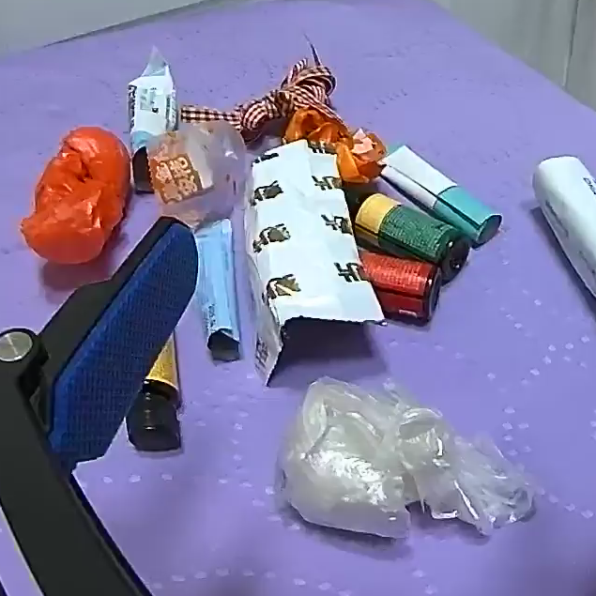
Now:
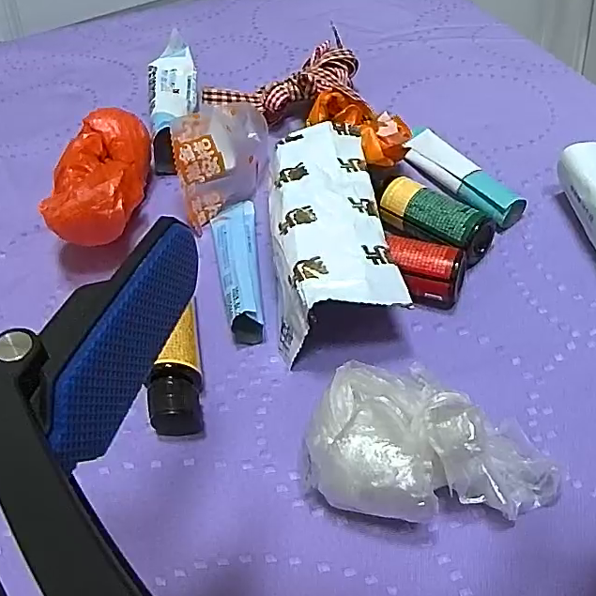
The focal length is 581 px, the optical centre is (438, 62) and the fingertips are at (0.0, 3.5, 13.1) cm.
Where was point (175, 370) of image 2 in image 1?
[153, 387]
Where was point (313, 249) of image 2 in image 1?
[286, 267]
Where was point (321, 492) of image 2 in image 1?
[295, 507]
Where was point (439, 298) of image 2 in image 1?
[414, 315]
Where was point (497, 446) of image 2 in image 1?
[470, 461]
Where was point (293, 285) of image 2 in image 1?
[266, 303]
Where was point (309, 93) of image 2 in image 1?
[286, 111]
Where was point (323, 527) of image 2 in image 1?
[299, 540]
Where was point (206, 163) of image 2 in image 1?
[183, 182]
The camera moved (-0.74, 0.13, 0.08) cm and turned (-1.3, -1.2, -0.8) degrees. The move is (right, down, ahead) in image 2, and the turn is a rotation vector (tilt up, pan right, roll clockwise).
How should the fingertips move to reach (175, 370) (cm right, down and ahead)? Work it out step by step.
Match in image 1: (153, 387)
Lens distortion: too large to triangulate
Depth by eye ~ 17.3 cm
Right of the camera ~ -9.5 cm
Down from the camera ~ 11.2 cm
From the fingertips = (right, down, depth) - fingertips = (-9.5, 11.2, 17.3) - (0.0, 3.5, 13.1) = (-9.5, 7.7, 4.2) cm
Between the fingers? no
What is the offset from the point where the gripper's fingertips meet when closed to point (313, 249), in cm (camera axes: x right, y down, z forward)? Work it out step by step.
Match in image 1: (286, 267)
Lens distortion: too large to triangulate
Depth by eye ~ 20.7 cm
Right of the camera ~ -4.7 cm
Down from the camera ~ 7.0 cm
From the fingertips = (right, down, depth) - fingertips = (-4.7, 7.0, 20.7) - (0.0, 3.5, 13.1) = (-4.7, 3.5, 7.6) cm
Between the fingers? no
